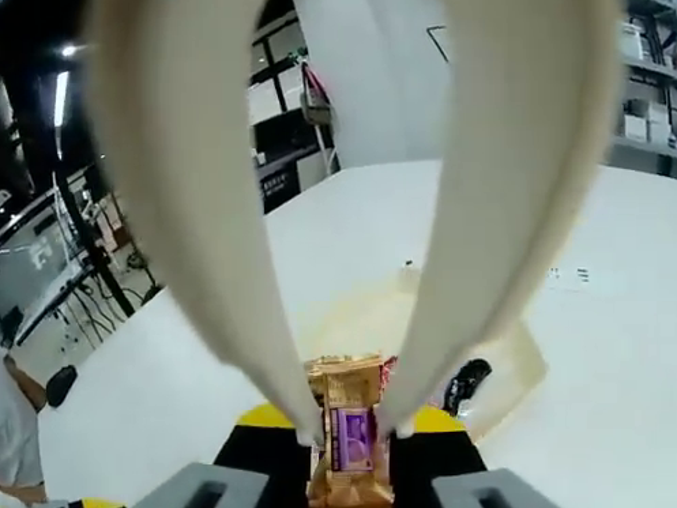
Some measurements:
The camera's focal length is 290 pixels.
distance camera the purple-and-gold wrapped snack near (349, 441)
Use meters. about 0.087 m
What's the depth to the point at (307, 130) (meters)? about 2.431 m
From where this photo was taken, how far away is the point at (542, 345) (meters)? about 0.200 m
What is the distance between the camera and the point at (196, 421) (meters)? about 0.225 m
